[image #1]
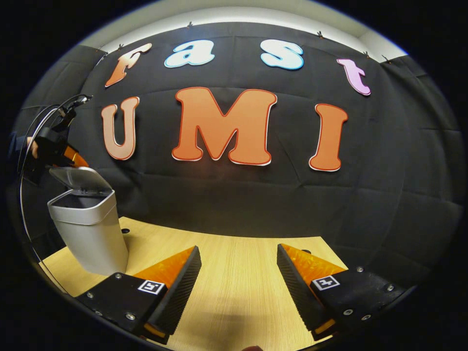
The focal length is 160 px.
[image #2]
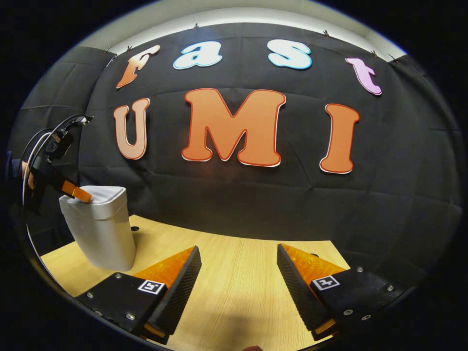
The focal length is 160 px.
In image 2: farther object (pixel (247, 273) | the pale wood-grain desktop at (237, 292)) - Pixel (247, 273)
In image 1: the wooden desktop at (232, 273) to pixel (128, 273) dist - 34 centimeters
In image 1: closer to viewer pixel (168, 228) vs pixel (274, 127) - Pixel (274, 127)
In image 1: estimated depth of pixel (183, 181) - 56 centimeters
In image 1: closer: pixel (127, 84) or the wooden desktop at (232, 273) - The wooden desktop at (232, 273)
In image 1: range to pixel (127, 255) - 38 centimeters
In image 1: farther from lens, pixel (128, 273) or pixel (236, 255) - Pixel (236, 255)
